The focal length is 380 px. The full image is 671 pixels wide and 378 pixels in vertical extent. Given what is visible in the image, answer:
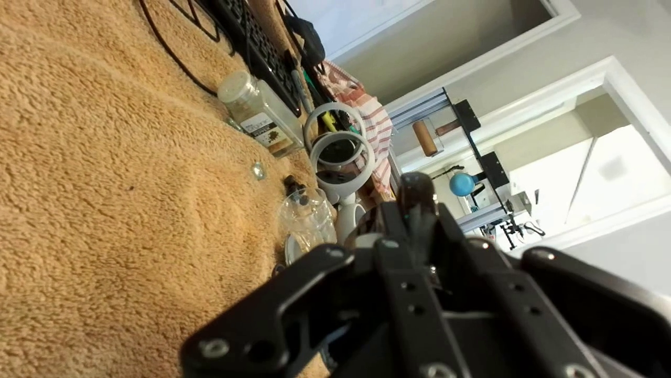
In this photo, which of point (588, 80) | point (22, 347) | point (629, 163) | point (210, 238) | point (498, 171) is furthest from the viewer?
point (629, 163)

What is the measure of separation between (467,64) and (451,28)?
80.1 cm

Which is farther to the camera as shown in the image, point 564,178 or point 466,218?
point 564,178

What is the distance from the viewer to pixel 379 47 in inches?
155.08

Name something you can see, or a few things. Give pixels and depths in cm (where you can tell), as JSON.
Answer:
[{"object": "mug", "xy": [369, 224]}, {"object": "glass", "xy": [309, 217]}, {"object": "spice jar", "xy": [261, 115], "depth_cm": 39.2}]

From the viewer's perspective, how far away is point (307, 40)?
748 mm

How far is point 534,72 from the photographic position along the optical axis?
3033 mm

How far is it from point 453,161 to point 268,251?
3922 millimetres

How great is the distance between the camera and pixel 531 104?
9.700ft

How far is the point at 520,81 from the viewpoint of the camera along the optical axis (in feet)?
10.031

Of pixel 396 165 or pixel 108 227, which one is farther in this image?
pixel 396 165

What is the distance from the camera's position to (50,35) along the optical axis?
23.2cm

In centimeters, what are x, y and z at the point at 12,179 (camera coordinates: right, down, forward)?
(-14.9, -0.5, 17.6)

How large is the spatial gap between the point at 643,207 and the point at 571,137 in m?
1.516

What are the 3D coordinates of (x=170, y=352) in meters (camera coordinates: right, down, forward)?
(-0.093, 0.089, 0.211)

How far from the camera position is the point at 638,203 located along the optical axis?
2.606m

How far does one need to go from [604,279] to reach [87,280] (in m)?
0.212

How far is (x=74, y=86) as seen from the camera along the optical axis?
0.718 ft
